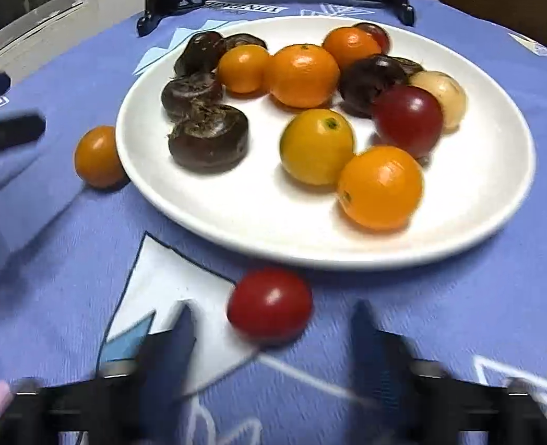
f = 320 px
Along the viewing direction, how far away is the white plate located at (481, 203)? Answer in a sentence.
That's 13 cm.
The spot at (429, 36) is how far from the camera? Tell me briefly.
32 cm or so.
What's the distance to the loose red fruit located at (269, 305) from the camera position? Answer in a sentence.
I'd say 11 cm.
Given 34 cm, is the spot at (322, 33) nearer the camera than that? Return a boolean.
True
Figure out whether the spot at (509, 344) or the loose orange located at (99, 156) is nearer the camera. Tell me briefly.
the spot at (509, 344)
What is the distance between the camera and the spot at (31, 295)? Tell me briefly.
Looks like 13 cm.
